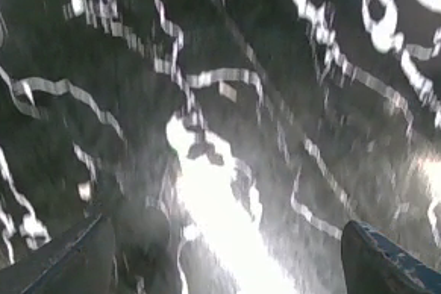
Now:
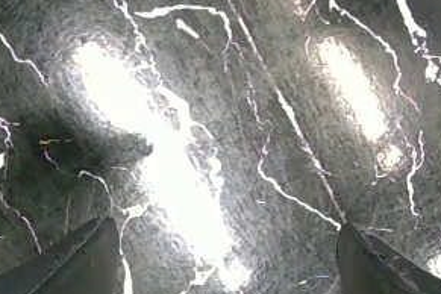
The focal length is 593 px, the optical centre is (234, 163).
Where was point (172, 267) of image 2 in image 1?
[221, 281]
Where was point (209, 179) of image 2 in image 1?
[250, 208]
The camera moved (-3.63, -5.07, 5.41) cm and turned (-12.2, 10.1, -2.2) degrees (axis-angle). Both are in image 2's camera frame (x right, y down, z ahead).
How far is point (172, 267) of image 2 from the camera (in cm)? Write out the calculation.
Match in image 1: (221, 281)
Lens distortion: small
Without the rotation = (221, 281) rotated by (12.2, -10.1, 2.2) degrees = (114, 151)
Disparity in y = 151 - 267 = -116 px
Pixels from centre = 151 - 163 = -12 px
Depth = (focal length · move down - pixels from centre · move ahead) / disparity = (593 · (-5.07) - (-12) · 5.41) / (-116) = (-3006.51 - (-64.92)) / (-116) = -2941.59 / (-116) = 25.4 cm
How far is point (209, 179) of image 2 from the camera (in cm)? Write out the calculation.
Match in image 1: (250, 208)
Lens distortion: small
Without the rotation = (250, 208) rotated by (12.2, -10.1, 2.2) degrees = (145, 79)
Disparity in y = 79 - 179 = -100 px
Pixels from centre = 79 - 163 = -84 px
Depth = (focal length · move down - pixels from centre · move ahead) / disparity = (593 · (-5.07) - (-84) · 5.41) / (-100) = (-3006.51 - (-454.44)) / (-100) = -2552.07 / (-100) = 25.5 cm
